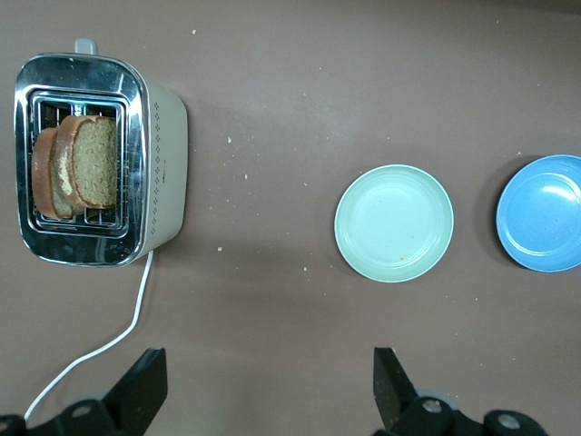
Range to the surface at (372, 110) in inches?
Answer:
I'd estimate 22.7 inches.
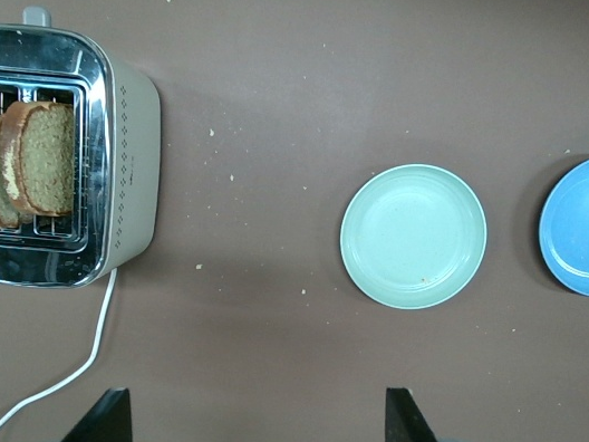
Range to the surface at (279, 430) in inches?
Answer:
I'd estimate 25.2 inches.
